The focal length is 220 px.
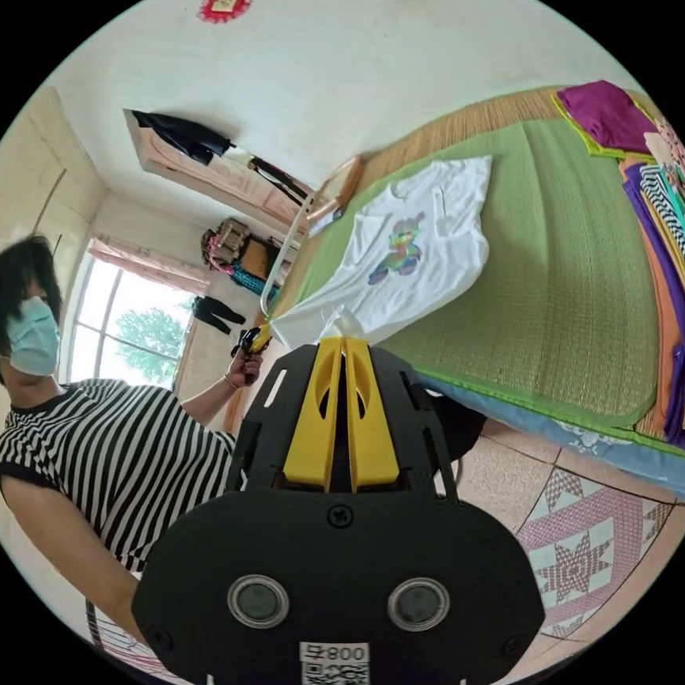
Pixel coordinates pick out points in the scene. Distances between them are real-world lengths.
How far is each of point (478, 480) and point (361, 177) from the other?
1460 mm

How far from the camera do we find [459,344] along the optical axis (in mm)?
379

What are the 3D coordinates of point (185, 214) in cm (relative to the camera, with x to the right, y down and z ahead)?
(-210.4, -171.7, 224.3)

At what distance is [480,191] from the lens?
1.310 ft

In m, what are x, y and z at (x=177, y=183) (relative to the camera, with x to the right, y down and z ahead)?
(-1.713, -1.653, 1.565)

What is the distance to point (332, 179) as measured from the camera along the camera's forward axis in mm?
1129

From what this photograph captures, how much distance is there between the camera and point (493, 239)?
14.57 inches

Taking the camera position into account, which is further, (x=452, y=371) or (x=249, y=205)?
(x=249, y=205)

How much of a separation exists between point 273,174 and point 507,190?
1537mm

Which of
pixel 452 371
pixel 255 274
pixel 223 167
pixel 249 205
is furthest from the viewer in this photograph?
pixel 255 274

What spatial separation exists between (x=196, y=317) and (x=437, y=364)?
129.34 inches

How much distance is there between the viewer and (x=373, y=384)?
0.293ft

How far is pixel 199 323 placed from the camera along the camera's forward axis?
2.817 m

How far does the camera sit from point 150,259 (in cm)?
220.1

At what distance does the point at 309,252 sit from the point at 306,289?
0.920 ft

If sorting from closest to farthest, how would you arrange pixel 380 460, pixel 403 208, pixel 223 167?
pixel 380 460
pixel 403 208
pixel 223 167

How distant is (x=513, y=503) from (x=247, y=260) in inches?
120.20

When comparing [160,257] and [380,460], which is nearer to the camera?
[380,460]

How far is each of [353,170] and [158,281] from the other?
290.5 centimetres

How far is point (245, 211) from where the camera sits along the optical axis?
200.6cm

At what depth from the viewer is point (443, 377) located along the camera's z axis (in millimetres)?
378

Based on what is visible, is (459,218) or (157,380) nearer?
(459,218)

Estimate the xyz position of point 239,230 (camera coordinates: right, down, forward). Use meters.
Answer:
(-1.190, -1.291, 2.215)
